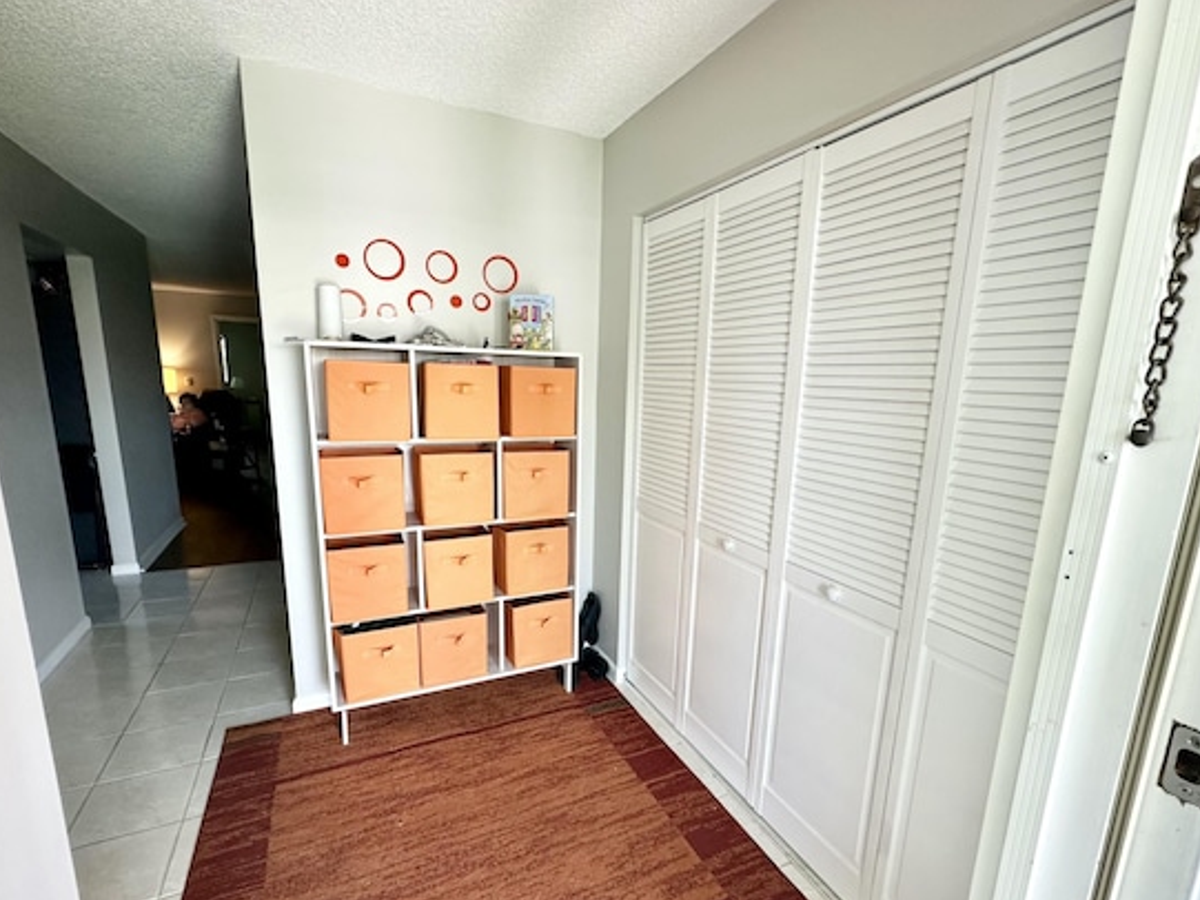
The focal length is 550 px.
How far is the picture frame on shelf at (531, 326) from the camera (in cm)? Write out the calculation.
Edges: (531, 293), (531, 350)
True size: about 24.2 cm
Size in the image = 350 - 293 = 57 px
Distance from the camera = focal length * true size / size in the image = 550 * 24.2 / 57 = 233.5 cm
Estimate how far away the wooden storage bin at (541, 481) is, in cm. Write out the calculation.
Edges: (537, 450), (537, 520)
True size: about 29.9 cm
Size in the image = 520 - 450 = 70 px
Distance from the camera = focal length * true size / size in the image = 550 * 29.9 / 70 = 234.9 cm
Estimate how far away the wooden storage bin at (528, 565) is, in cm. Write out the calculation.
Edges: (495, 560), (571, 560)
True size: about 32.5 cm
Size in the image = 571 - 495 = 76 px
Distance from the camera = focal length * true size / size in the image = 550 * 32.5 / 76 = 235.2 cm
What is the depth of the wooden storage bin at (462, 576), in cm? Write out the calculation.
Edges: (459, 536), (459, 608)
True size: about 29.4 cm
Size in the image = 608 - 536 = 72 px
Distance from the camera = focal length * true size / size in the image = 550 * 29.4 / 72 = 224.6 cm
